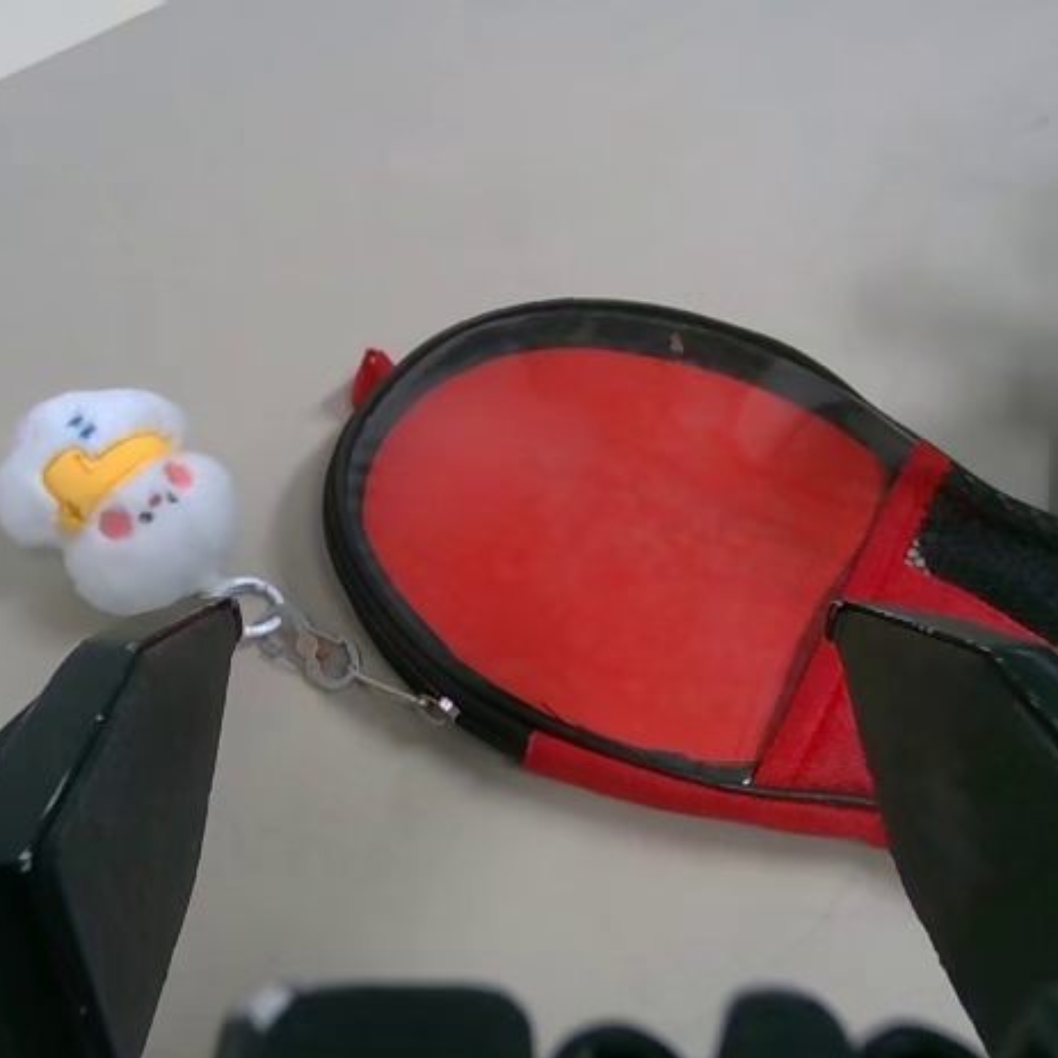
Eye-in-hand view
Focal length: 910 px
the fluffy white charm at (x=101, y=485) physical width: 2.3 inches
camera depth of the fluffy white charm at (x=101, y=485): 7.9 inches
